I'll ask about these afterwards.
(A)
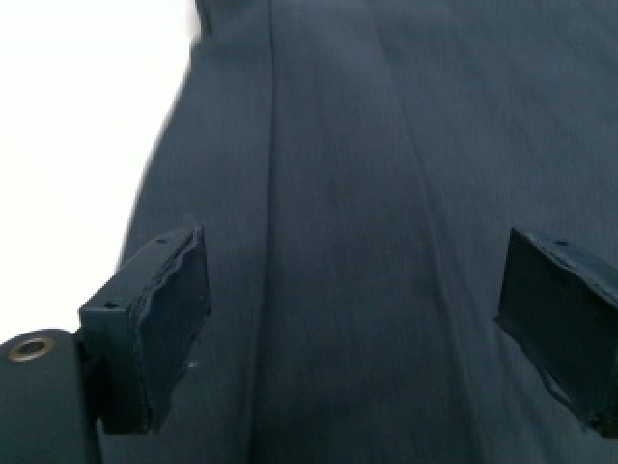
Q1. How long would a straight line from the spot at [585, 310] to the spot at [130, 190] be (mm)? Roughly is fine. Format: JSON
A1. {"estimate_mm": 182}

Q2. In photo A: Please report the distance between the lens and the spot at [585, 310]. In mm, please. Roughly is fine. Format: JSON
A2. {"estimate_mm": 73}

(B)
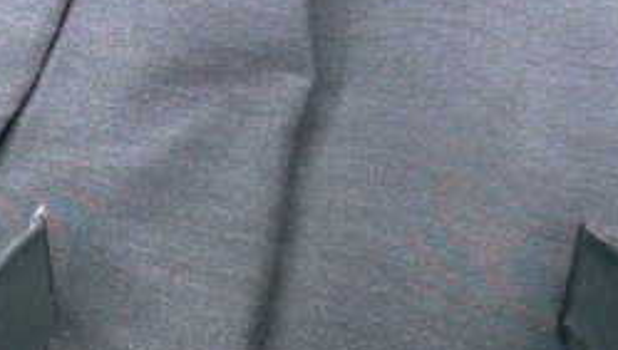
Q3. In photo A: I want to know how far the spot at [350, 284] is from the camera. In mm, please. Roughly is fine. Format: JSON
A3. {"estimate_mm": 188}

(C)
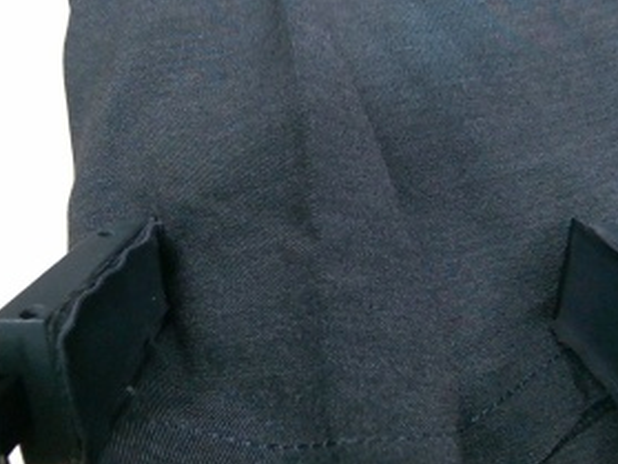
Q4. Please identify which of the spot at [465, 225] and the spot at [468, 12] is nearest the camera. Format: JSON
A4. {"estimate": "spot at [465, 225]"}

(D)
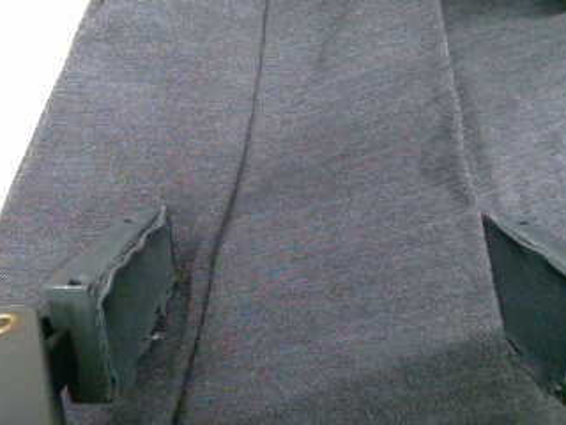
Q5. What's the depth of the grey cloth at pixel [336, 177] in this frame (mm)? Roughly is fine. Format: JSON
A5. {"estimate_mm": 148}

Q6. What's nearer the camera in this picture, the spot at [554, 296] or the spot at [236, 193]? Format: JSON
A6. {"estimate": "spot at [554, 296]"}

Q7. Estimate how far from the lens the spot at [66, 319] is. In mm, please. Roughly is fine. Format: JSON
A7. {"estimate_mm": 67}

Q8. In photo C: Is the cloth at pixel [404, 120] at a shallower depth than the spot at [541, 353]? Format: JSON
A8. {"estimate": false}

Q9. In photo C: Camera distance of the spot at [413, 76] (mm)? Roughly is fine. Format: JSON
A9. {"estimate_mm": 146}

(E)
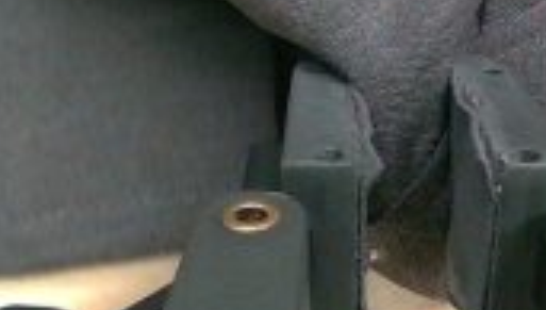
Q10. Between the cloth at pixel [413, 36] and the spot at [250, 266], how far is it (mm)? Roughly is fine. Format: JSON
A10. {"estimate_mm": 62}

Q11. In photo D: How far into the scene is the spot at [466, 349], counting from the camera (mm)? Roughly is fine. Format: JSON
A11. {"estimate_mm": 96}

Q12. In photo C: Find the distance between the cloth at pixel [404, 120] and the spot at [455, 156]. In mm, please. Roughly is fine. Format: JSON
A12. {"estimate_mm": 18}

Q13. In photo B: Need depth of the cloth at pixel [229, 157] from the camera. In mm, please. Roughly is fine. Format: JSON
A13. {"estimate_mm": 97}

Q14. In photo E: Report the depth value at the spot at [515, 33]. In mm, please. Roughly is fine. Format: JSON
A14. {"estimate_mm": 129}

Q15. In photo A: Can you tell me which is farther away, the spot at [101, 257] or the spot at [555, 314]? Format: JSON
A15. {"estimate": "spot at [101, 257]"}

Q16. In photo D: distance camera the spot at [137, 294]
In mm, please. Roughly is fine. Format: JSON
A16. {"estimate_mm": 82}

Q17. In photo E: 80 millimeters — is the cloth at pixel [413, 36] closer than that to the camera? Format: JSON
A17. {"estimate": false}

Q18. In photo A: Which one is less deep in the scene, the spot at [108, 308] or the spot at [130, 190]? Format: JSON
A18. {"estimate": "spot at [108, 308]"}

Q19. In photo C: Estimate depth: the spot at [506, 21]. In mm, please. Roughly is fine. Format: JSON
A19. {"estimate_mm": 159}

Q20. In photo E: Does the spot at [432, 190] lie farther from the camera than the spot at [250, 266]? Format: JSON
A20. {"estimate": true}

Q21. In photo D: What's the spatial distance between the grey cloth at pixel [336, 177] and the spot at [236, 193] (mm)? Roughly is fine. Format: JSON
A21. {"estimate_mm": 41}

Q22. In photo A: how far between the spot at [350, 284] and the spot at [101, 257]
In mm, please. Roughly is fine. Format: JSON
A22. {"estimate_mm": 107}

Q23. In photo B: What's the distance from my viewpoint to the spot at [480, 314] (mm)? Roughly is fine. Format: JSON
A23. {"estimate_mm": 91}

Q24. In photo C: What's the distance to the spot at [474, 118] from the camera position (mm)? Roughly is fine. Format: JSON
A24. {"estimate_mm": 138}

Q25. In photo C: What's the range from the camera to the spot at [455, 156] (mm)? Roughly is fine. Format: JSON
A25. {"estimate_mm": 133}

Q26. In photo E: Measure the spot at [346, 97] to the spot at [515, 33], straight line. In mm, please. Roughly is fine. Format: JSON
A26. {"estimate_mm": 50}

